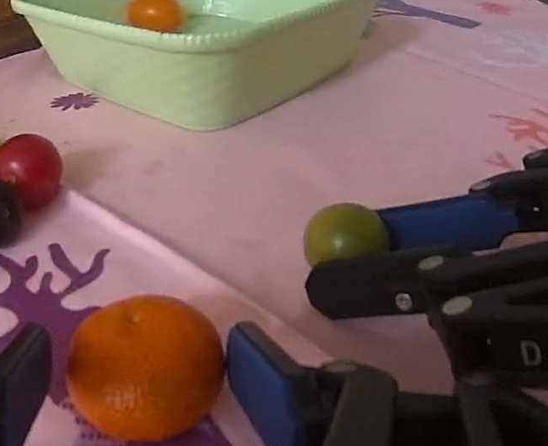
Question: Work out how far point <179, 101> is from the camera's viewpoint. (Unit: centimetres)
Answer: 29

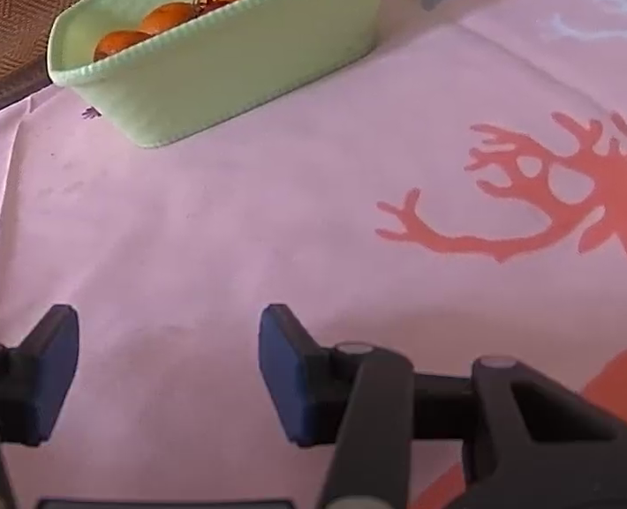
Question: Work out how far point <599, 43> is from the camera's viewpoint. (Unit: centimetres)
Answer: 25

